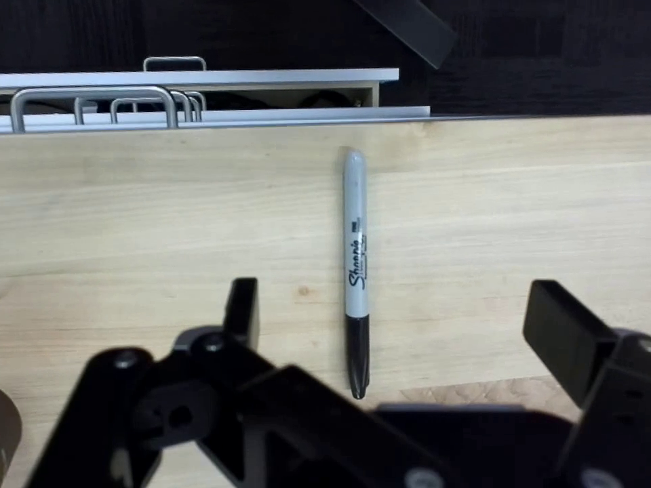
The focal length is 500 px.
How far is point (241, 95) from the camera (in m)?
0.869
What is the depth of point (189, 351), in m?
0.113
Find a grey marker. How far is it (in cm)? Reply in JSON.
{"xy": [356, 167], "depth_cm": 24.9}
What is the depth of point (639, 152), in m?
0.271
